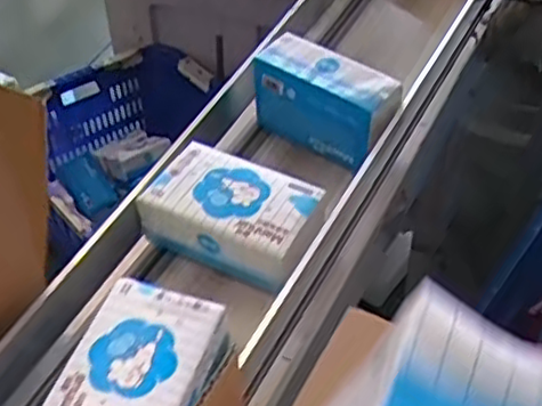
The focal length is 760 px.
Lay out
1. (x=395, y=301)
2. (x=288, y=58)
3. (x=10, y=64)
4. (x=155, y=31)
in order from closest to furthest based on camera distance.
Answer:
1. (x=288, y=58)
2. (x=395, y=301)
3. (x=155, y=31)
4. (x=10, y=64)

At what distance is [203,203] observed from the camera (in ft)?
2.046

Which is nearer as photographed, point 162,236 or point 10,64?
point 162,236

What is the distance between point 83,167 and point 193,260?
948 mm

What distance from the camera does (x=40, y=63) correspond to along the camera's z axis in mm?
2003

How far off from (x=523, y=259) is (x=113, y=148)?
87.4cm

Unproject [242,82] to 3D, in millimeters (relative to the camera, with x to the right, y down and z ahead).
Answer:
(-27, -115, 726)

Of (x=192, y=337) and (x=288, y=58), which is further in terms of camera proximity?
(x=288, y=58)

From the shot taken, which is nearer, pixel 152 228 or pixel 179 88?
pixel 152 228

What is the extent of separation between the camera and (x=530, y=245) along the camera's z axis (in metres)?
1.023

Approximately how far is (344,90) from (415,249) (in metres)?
0.400

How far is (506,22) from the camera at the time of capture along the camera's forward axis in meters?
0.804

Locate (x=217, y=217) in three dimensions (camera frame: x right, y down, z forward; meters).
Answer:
(-0.044, 0.012, 0.616)

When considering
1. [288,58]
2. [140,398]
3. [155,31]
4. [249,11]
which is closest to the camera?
[140,398]

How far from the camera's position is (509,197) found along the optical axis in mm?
1175

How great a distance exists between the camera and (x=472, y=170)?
3.734 ft

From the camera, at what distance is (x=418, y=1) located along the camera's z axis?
89.0 centimetres

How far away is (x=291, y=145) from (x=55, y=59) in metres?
1.423

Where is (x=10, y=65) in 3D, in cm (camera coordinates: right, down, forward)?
(-68.7, -36.3, 201.8)

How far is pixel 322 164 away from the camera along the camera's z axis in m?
0.724

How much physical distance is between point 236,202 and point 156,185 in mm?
71

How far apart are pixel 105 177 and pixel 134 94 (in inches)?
7.14

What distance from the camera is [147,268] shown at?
2.191ft
